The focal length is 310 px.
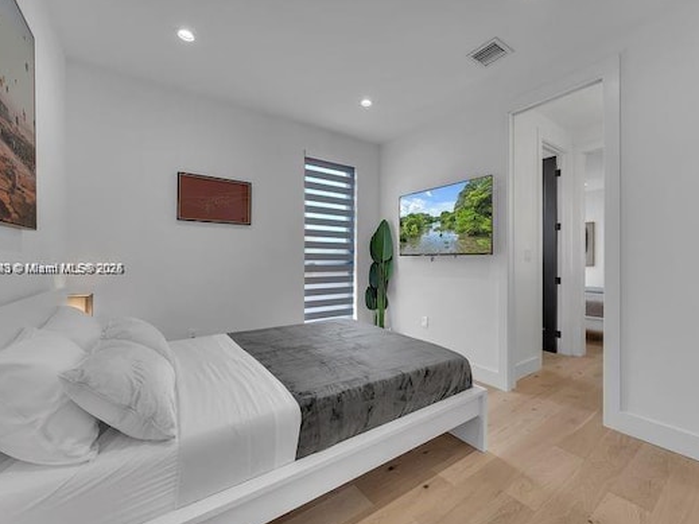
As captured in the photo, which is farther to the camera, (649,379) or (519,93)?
(519,93)

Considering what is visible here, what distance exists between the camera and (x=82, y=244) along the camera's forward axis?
280 cm

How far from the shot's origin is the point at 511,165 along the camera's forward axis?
2.72m

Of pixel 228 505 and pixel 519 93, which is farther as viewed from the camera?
pixel 519 93

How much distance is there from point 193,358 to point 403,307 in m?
2.56

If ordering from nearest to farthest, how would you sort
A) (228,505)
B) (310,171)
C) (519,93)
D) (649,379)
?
(228,505)
(649,379)
(519,93)
(310,171)

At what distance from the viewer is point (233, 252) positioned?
132 inches

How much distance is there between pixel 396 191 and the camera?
4.02m

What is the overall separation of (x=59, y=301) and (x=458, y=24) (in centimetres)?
337

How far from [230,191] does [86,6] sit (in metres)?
1.52

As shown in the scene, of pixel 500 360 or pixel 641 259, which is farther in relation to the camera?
pixel 500 360

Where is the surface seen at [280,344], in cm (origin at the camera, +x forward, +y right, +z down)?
(227, -47, 59)

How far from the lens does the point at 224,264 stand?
131 inches

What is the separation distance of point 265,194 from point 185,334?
1611mm

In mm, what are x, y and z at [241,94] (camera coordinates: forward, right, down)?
(3129, -990, -1578)

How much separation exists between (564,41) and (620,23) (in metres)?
0.31

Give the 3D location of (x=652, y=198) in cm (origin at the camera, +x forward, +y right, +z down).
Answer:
(187, 199, -42)

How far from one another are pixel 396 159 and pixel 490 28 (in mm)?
2022

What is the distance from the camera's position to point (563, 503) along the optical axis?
1416mm

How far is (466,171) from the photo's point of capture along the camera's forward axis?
312 cm

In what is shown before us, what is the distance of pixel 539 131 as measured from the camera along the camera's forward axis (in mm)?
3133

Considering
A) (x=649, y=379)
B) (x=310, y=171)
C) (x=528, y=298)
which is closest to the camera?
(x=649, y=379)

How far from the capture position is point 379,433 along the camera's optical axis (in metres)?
1.50
